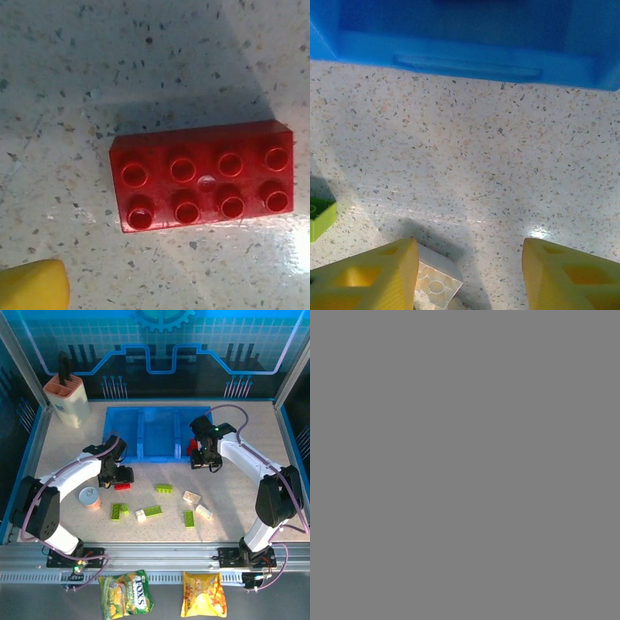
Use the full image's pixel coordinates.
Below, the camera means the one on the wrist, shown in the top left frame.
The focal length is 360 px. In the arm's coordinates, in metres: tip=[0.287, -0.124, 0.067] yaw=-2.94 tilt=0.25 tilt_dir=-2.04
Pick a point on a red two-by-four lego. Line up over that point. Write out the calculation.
Red two-by-four lego: at (202, 176)
Spot straight below the gripper: (193, 221)
Gap right in the image ≈ 0.003 m
Gap up in the image ≈ 0.016 m
Image right, in the arm's axes = (cos(yaw), sin(yaw)) = (cos(-2.94), sin(-2.94)) = (-0.980, -0.200)
Image up, in the arm's axes = (-sin(yaw), cos(yaw)) = (0.200, -0.980)
Move = gap right * image right + gap up * image up = 0.003 * (-0.980, -0.200) + 0.016 * (0.200, -0.980) = (0.000, -0.016) m
New position = tip + move = (0.287, -0.124) + (0.000, -0.016) = (0.287, -0.140) m
Length of the move = sqrt(0.000^2 + (-0.016)^2) = 0.016 m
Lined up to begin with (within 0.02 m)? 0.016 < 0.02, so yes
